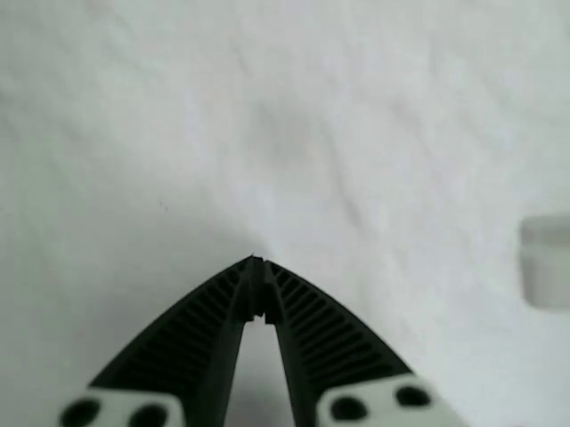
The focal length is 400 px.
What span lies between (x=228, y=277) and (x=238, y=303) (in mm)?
11

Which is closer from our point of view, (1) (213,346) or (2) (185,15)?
(1) (213,346)

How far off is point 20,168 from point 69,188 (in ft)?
0.058

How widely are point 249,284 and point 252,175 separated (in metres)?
0.034

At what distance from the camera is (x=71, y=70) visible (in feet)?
0.408

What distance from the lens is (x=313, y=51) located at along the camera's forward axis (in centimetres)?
11.6

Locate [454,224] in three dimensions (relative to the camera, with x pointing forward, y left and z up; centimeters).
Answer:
(12.4, -5.2, -0.3)

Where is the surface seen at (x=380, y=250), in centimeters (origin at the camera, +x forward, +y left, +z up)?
(12.8, -3.0, -1.2)

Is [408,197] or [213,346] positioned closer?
[213,346]

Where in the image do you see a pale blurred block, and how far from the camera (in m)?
(545, 261), 0.124 m

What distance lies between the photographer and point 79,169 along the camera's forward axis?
13.2 centimetres

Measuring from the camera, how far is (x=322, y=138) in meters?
0.122

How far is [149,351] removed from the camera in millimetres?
89

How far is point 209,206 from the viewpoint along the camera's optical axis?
130 millimetres

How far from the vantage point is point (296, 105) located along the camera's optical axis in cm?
12.0

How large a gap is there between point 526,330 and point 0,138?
181 mm

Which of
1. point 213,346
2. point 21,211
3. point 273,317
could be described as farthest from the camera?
point 21,211

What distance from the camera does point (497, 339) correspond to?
5.14 inches
